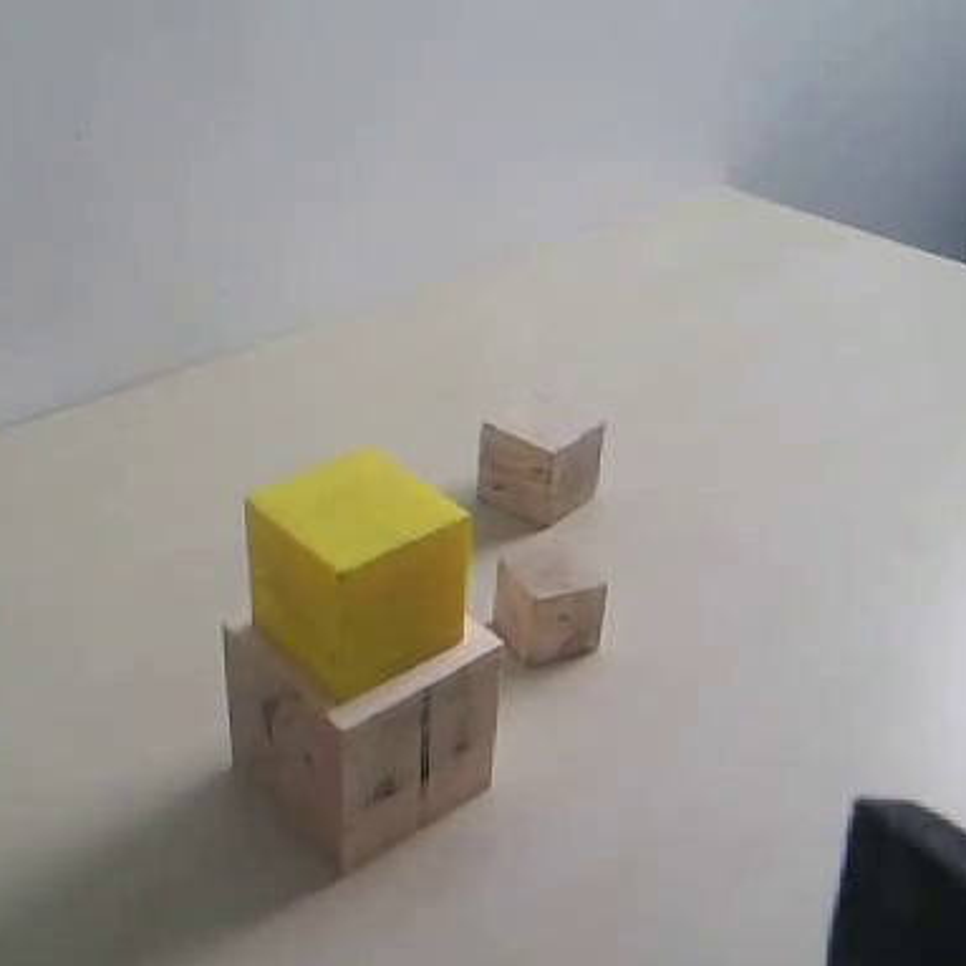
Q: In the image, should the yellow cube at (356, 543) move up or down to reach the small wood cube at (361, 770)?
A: Down
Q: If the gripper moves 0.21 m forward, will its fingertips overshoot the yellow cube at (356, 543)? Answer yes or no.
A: No
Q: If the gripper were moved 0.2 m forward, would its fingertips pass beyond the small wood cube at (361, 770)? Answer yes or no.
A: No
